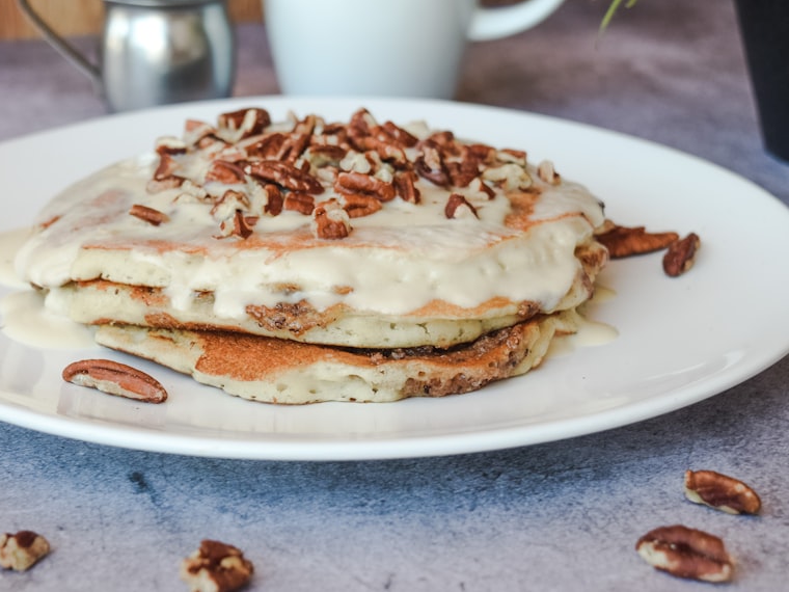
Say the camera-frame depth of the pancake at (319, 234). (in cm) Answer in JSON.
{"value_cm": 47.4}

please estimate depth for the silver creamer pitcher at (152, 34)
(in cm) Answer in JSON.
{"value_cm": 68.8}

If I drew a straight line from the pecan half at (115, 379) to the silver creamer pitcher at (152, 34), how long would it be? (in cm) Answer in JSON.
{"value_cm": 25.3}

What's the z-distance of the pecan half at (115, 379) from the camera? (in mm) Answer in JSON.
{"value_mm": 464}

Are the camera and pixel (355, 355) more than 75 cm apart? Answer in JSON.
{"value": false}

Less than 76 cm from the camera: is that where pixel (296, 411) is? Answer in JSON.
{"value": true}

